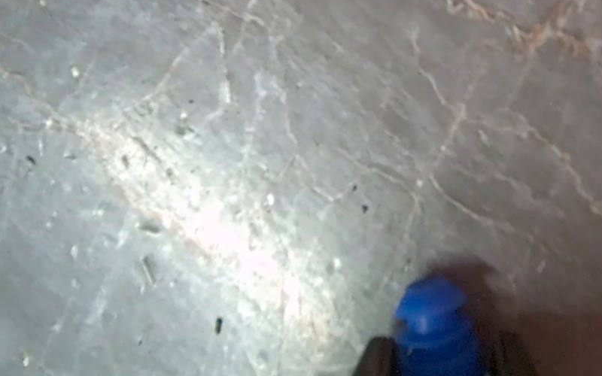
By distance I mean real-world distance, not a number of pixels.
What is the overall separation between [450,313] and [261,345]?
41mm

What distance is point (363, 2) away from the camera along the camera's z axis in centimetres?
9.6

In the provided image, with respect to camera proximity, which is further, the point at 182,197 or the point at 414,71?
the point at 182,197

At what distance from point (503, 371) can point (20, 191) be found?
0.340ft

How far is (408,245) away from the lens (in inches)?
3.99

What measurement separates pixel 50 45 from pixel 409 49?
75 mm

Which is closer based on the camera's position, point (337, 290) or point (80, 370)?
point (337, 290)

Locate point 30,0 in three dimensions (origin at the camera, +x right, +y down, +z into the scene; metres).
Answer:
(-0.054, -0.038, 0.120)

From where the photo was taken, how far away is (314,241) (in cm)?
10.8

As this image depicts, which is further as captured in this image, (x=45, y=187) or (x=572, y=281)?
(x=45, y=187)

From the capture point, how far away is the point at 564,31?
0.276 ft

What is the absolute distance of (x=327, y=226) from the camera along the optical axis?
0.106 meters

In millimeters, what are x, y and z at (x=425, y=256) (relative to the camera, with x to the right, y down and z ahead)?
(25, 13, 101)

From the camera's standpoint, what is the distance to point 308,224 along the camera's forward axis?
0.108 m

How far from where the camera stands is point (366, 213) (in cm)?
10.3

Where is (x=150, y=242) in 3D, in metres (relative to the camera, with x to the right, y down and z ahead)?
(-0.029, 0.009, 0.119)

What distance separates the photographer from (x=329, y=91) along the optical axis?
0.102 metres

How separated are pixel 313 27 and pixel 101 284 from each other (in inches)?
2.63

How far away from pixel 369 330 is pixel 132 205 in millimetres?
54

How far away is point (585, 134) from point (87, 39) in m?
0.103

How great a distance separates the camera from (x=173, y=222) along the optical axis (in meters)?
0.117
